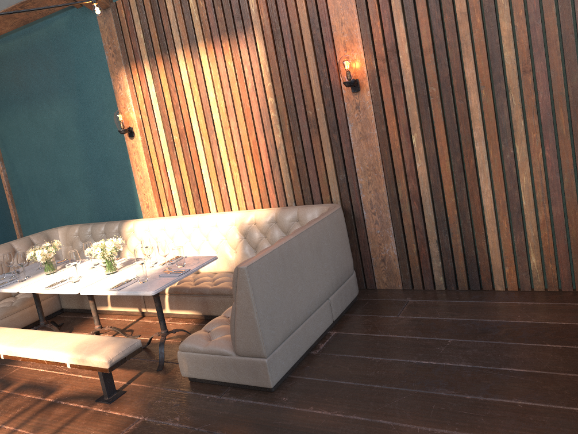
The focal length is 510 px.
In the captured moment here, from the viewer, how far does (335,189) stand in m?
4.64

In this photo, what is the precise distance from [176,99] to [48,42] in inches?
83.4

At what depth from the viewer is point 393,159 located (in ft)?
14.1

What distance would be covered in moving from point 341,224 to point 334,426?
6.01 ft

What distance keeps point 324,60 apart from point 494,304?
7.97 feet

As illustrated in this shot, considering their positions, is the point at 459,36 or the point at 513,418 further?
the point at 459,36

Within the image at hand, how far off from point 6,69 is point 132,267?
12.9 feet

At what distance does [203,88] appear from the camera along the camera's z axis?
199 inches

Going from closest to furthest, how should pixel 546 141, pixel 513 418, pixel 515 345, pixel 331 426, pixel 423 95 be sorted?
pixel 513 418 → pixel 331 426 → pixel 515 345 → pixel 546 141 → pixel 423 95

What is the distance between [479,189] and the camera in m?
4.07

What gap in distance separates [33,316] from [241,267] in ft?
11.4

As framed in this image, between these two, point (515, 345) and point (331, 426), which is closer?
point (331, 426)

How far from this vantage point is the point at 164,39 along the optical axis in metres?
5.13

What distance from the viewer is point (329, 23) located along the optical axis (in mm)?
4252

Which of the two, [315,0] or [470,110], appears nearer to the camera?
[470,110]

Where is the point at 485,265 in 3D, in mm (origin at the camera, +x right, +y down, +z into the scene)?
(1596, 390, 4168)

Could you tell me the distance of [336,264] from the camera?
4180mm

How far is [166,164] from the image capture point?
5.56 meters

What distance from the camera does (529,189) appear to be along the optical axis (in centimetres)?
385

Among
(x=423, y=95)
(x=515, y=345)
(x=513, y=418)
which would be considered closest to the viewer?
(x=513, y=418)

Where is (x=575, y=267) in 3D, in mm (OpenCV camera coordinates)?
(2149, 377, 3846)

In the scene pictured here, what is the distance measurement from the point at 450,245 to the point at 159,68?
11.1 feet

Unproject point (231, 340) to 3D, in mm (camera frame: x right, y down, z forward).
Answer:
(-387, 822, 3475)
